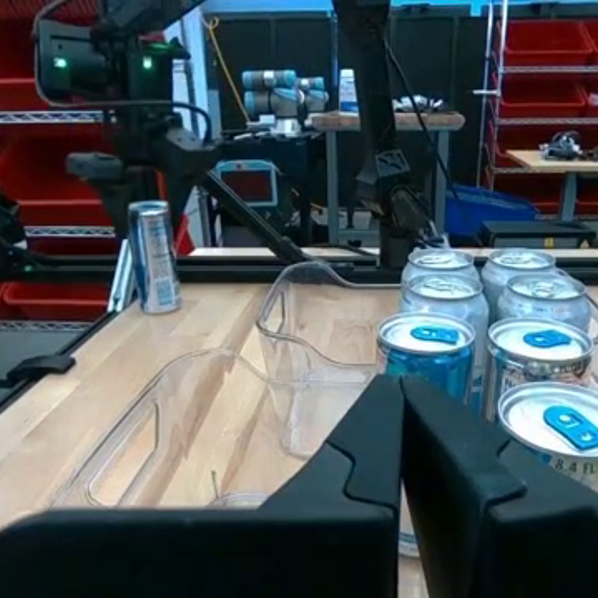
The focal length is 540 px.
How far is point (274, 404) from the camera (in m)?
0.48
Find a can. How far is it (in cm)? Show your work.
Position in the image: (155, 258)
Edges: (145, 202), (161, 312)
Span in pixels = √((161 - 145)² + (312 - 202)²) = 111 px
Real span ≈ 13.9 cm
Depth = focal length × real span / span in pixels = 540 × 13.9 / 111 = 67.6 cm
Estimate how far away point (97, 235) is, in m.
1.77
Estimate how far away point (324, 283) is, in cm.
78.4
